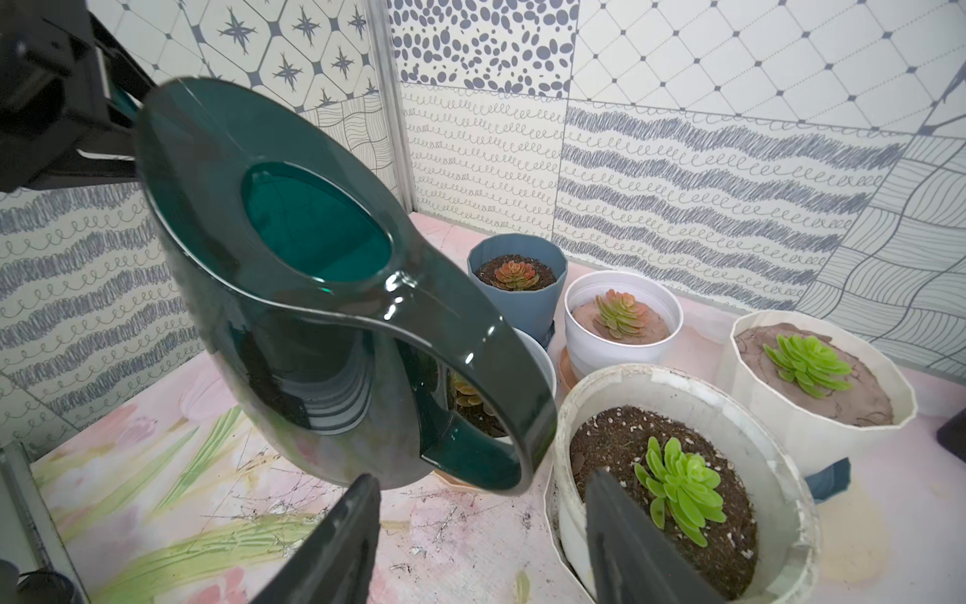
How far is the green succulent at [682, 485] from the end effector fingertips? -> 220 millimeters away.
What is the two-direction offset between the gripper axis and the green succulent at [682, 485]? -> You'd move 145 millimeters to the right and 133 millimeters down.
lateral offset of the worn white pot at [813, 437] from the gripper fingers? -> It's 288 millimeters to the right.
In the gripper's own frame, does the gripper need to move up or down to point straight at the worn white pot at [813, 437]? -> In gripper coordinates, the vertical direction toward the worn white pot at [813, 437] is down.
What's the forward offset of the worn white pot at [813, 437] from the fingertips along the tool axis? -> About 150 millimeters.
